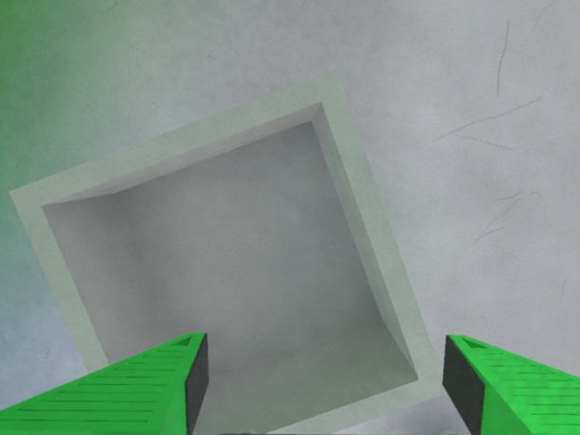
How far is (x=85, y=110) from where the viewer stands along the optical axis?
0.212 meters

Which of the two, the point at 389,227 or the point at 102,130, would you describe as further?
the point at 102,130

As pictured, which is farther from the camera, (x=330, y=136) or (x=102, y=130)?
(x=102, y=130)

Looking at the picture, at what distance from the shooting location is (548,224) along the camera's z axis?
0.219m

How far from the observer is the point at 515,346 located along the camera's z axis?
22.5 centimetres

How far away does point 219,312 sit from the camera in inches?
8.64

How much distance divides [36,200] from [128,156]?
0.032m

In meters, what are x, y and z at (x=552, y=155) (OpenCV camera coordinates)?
(0.118, -0.028, 0.215)

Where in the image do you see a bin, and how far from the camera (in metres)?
(243, 264), 0.217 metres

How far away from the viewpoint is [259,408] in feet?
0.580

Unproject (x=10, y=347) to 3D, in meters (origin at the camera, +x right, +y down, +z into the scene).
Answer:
(-0.130, 0.061, 0.224)

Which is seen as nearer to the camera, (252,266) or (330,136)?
(330,136)

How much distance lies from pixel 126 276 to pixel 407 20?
0.160m

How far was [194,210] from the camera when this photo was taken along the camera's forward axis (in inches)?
8.44

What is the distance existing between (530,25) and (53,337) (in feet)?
0.841

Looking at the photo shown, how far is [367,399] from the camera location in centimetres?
15.7

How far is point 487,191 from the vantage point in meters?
0.217

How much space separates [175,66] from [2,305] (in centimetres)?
13.6
